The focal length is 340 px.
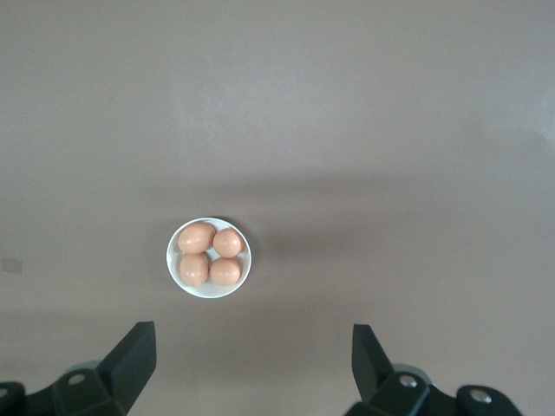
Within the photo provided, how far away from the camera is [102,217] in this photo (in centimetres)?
50.3

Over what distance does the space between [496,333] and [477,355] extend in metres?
0.050

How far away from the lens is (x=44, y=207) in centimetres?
49.8

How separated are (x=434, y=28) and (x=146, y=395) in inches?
28.64

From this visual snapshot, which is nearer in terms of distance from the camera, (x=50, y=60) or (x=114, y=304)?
(x=50, y=60)

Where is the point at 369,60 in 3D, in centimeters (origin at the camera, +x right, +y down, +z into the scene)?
(12.6, -20.9, 46.7)

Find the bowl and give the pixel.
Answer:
(172, 264)

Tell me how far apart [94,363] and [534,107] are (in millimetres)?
793

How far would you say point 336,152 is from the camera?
492 mm

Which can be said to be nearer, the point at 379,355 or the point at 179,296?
the point at 379,355

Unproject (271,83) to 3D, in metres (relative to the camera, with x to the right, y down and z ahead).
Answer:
(-0.011, -0.177, 0.471)

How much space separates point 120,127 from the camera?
1.569ft

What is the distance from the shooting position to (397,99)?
479 millimetres

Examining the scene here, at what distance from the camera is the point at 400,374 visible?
108 mm

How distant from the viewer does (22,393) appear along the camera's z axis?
106mm

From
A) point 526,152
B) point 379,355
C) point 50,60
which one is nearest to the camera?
point 379,355

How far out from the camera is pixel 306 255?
0.521m

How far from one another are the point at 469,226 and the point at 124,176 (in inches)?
20.85
